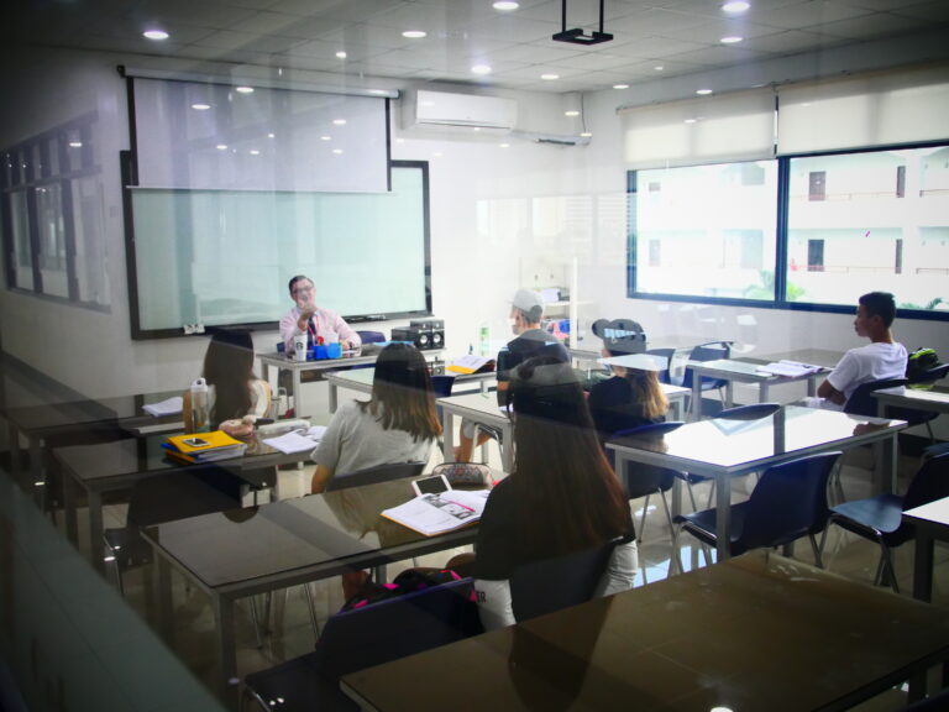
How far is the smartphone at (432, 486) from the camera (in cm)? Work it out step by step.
Edge pixels: (413, 489), (448, 480)
True span parallel to the image plane ~ 12.5 cm
Apparent span = sqrt((448 - 413)**2 + (489 - 480)**2) = 36 px
Focal length ~ 930 px
Distance from the camera = focal length * true span / apparent span = 930 * 12.5 / 36 = 322.9 cm
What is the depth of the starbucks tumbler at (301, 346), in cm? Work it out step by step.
Edge pixels: (300, 331), (299, 361)
True span parallel to the image plane ~ 21.7 cm
Apparent span = sqrt((300 - 299)**2 + (361 - 331)**2) = 30 px
Distance from the camera = focal length * true span / apparent span = 930 * 21.7 / 30 = 672.7 cm
